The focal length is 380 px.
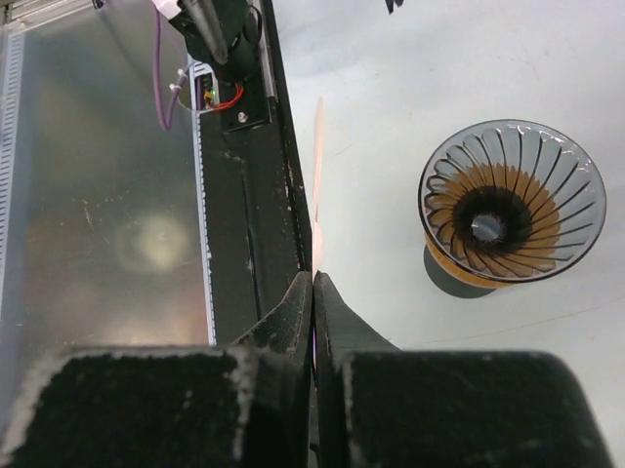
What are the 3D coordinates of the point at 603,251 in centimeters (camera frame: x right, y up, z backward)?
(30.0, -1.6, -39.6)

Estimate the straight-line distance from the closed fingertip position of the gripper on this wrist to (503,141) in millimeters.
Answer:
189

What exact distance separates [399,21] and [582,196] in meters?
0.402

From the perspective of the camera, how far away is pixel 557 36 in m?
0.467

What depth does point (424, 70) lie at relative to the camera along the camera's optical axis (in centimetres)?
49.9

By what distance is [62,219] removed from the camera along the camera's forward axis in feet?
1.907

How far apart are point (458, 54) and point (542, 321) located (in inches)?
13.57

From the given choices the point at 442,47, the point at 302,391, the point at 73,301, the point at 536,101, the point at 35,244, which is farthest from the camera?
the point at 35,244

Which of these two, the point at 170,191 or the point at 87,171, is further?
the point at 87,171

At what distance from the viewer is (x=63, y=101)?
647 mm

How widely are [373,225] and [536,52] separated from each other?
29.7 centimetres

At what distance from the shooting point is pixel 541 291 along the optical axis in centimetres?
40.0

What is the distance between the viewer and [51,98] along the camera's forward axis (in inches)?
25.87

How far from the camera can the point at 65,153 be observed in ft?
2.017

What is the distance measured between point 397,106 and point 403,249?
19.0 centimetres

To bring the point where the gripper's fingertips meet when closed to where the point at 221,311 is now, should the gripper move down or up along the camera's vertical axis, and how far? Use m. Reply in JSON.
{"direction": "down", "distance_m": 0.078}

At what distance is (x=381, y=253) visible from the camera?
0.452 metres

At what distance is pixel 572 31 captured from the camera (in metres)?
0.464

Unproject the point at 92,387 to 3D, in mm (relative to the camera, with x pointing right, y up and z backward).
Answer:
(-19, -13, -32)

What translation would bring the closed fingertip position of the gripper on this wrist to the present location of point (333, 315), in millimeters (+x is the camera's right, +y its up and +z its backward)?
(5, -4, 51)

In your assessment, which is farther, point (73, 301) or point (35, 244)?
point (35, 244)

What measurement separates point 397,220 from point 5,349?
58.2 cm

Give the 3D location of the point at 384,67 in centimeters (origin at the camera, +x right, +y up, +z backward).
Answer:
(9.1, 22.8, -51.5)

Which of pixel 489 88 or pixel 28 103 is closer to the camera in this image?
pixel 489 88

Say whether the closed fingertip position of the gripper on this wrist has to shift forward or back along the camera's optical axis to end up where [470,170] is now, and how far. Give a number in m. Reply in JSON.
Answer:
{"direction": "forward", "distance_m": 0.127}

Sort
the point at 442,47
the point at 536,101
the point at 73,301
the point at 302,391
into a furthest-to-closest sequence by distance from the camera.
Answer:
1. the point at 73,301
2. the point at 442,47
3. the point at 536,101
4. the point at 302,391

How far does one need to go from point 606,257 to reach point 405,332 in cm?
22.3
